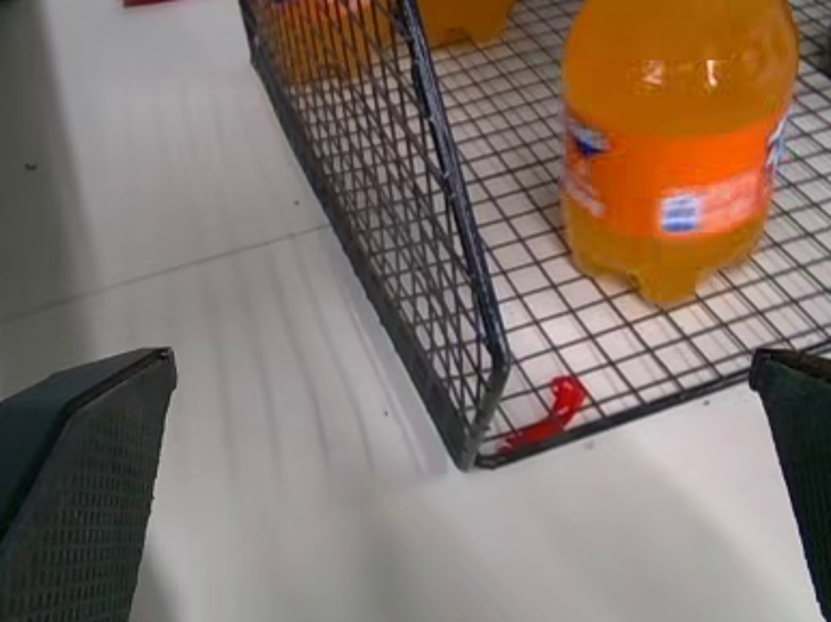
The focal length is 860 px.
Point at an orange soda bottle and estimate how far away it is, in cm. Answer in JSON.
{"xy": [679, 69], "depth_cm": 21.8}
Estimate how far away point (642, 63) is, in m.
0.222
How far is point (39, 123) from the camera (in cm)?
38.4
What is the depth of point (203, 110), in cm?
38.0
